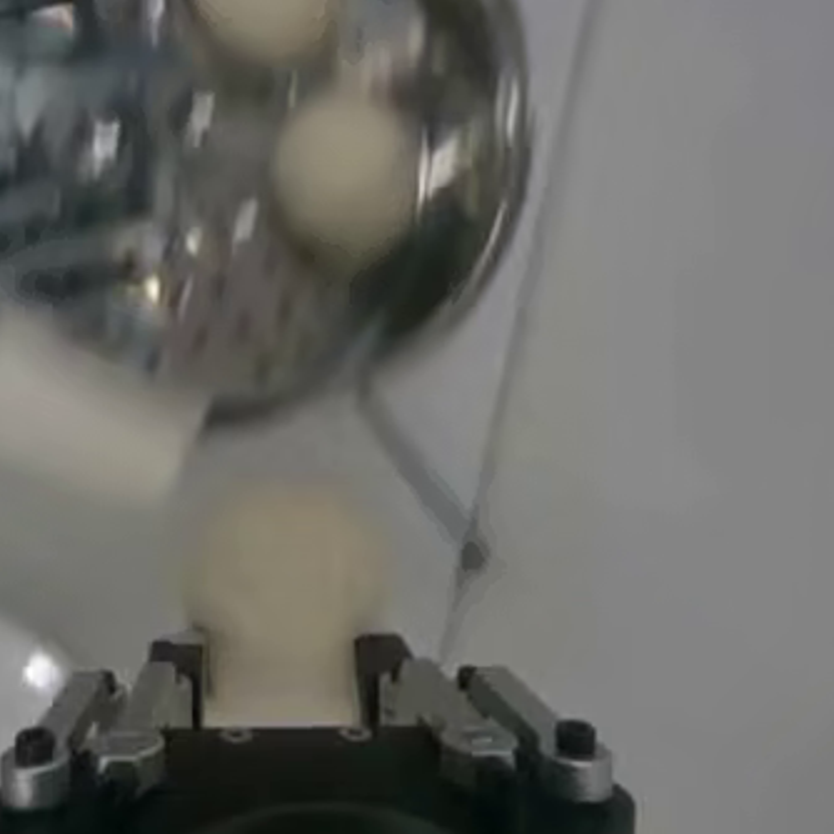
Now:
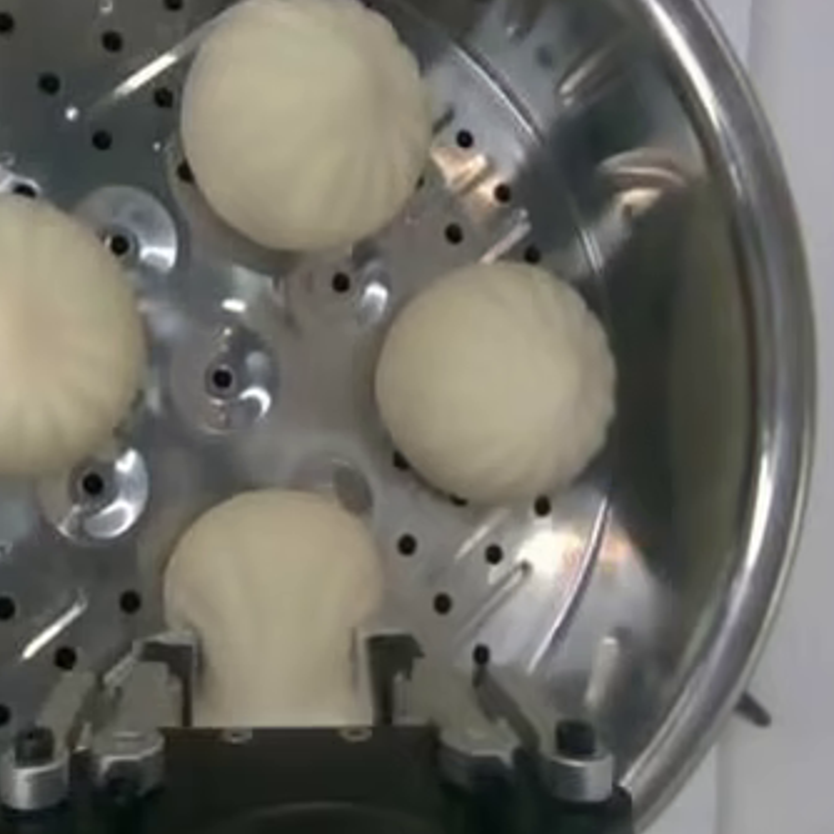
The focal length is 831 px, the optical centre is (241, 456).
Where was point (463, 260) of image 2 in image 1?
[344, 87]
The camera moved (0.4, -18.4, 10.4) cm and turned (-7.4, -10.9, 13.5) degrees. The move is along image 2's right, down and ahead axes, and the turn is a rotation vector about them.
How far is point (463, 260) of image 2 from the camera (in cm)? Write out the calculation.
In image 1: (344, 87)
Lens distortion: small
With the camera's turn undone = (344, 87) rotated by (7.4, 10.9, -13.5) degrees = (409, -101)
Parallax in y = -101 - 260 = -361 px
Pixels from centre = -101 - 456 = -557 px
Depth = (focal length · move down - pixels from centre · move ahead) / parallax = (831 · (-18.4) - (-557) · 10.4) / (-361) = (-15290.4 - (-5792.8)) / (-361) = -9497.6 / (-361) = 26.3 cm
